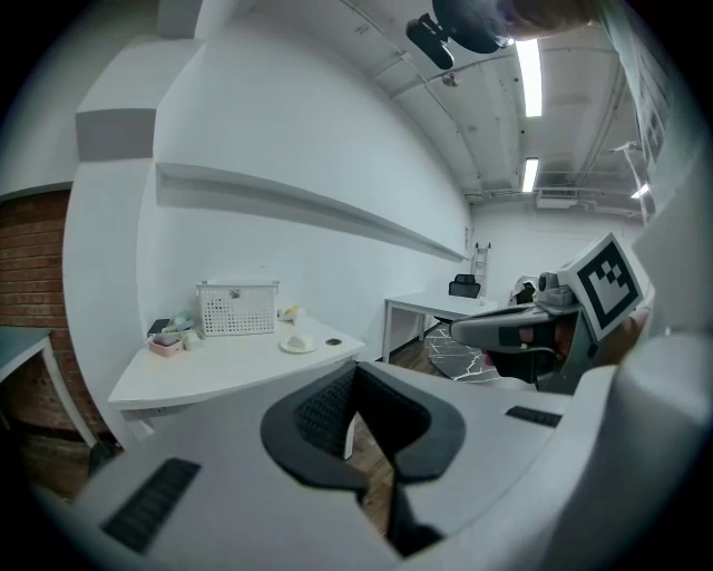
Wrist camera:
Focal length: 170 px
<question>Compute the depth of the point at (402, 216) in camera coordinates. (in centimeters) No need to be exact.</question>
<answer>153</answer>
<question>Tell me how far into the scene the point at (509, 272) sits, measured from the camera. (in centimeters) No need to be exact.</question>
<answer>333</answer>
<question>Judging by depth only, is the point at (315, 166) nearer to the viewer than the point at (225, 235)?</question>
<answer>No</answer>
